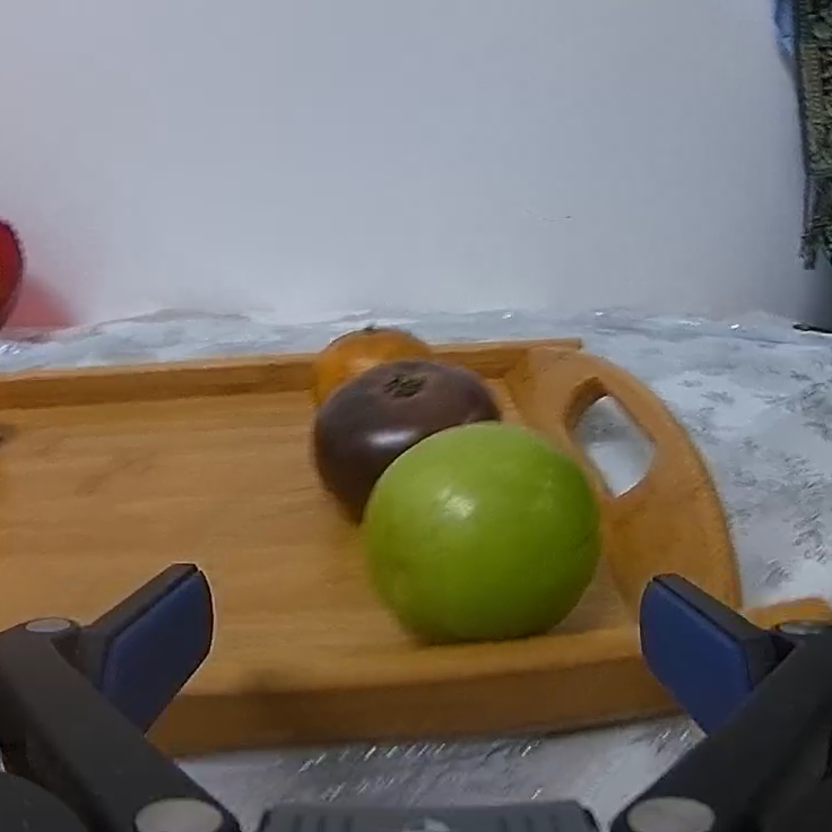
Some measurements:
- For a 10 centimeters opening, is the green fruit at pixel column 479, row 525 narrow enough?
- Yes.
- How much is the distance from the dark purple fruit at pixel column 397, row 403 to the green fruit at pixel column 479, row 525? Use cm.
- 9.0 centimeters.
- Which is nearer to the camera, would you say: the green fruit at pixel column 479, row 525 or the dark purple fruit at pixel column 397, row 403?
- The green fruit.
